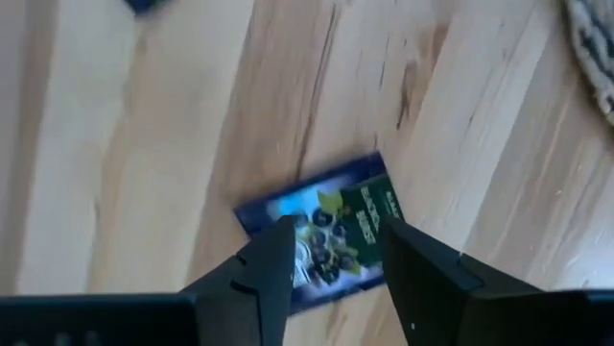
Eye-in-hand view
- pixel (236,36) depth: 5.6 inches
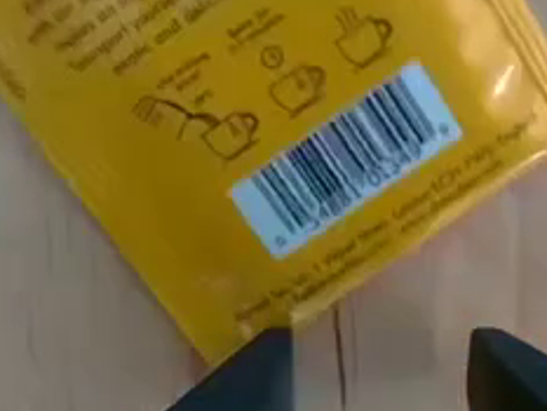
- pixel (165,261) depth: 4.0 inches
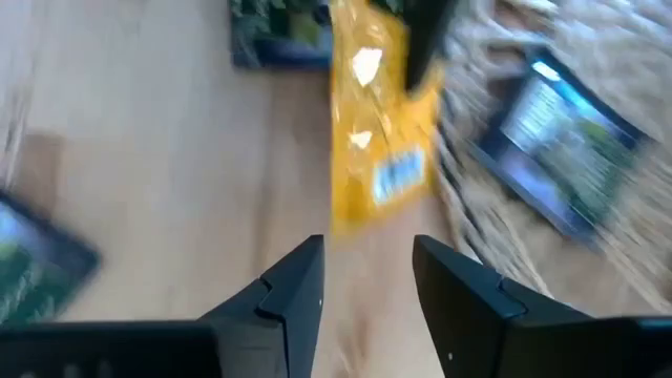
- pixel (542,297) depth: 2.6 inches
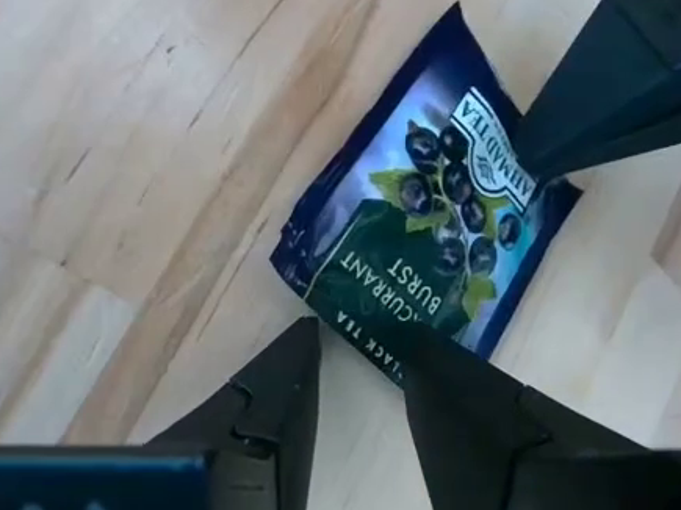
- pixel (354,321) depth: 4.4 inches
